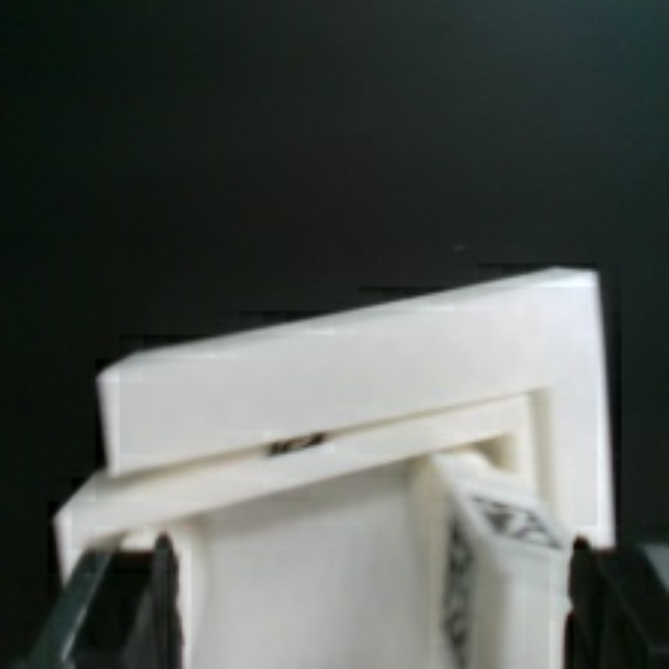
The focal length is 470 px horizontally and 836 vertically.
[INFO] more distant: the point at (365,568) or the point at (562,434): point at (365,568)
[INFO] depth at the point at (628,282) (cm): 19.1
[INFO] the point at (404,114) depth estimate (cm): 18.6
